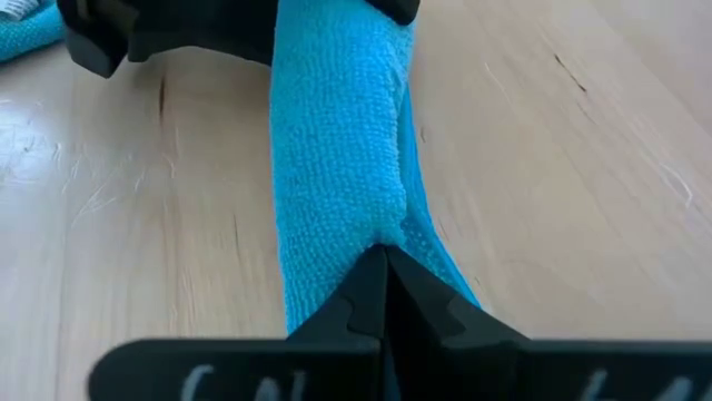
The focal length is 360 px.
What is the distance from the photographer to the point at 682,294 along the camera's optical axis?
99 millimetres

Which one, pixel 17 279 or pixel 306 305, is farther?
pixel 17 279

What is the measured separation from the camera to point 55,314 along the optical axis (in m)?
0.117

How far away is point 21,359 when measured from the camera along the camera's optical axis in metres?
0.113

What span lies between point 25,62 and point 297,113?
149mm

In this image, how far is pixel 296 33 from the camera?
0.110 metres

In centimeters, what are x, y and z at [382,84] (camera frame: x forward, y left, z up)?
(10.8, -0.8, 3.4)

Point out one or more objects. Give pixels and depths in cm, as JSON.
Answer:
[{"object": "rolled teal towel", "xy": [338, 167], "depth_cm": 9.9}]

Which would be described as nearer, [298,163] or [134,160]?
[298,163]

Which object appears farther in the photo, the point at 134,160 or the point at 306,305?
the point at 134,160

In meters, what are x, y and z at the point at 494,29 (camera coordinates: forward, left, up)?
(0.141, -0.055, 0.066)

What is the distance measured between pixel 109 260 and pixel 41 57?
11.0 cm

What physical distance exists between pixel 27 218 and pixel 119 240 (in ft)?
0.131

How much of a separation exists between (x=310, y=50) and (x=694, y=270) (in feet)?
0.416

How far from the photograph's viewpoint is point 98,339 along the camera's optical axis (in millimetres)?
113

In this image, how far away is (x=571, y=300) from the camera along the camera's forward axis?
0.102 metres

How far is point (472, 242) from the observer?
0.111 meters

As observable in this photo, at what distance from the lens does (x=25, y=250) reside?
0.127 meters
